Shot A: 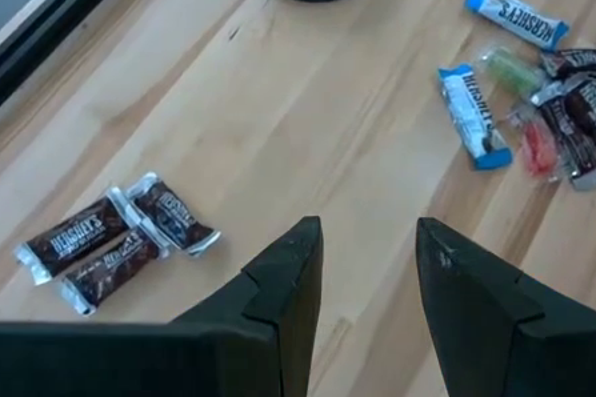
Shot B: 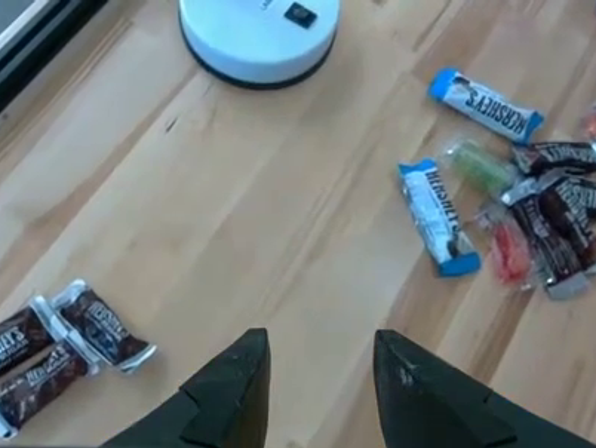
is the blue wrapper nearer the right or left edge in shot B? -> right
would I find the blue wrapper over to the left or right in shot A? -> right
